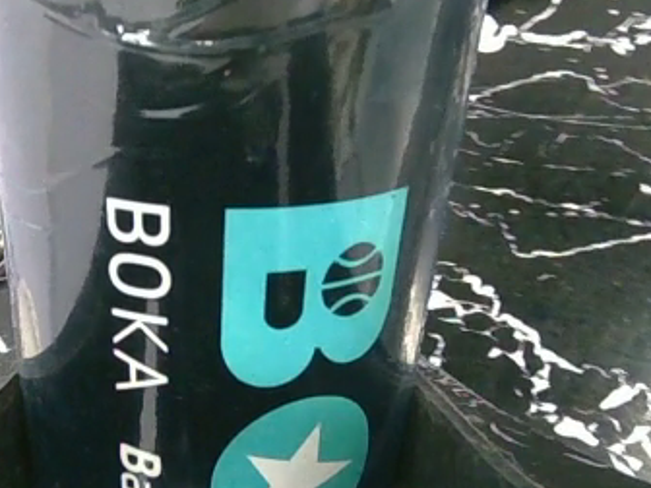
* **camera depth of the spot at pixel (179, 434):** 9.5 cm
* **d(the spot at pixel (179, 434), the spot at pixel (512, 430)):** 4.5 cm
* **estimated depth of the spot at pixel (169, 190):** 8.0 cm
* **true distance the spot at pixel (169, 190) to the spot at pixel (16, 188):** 2.3 cm
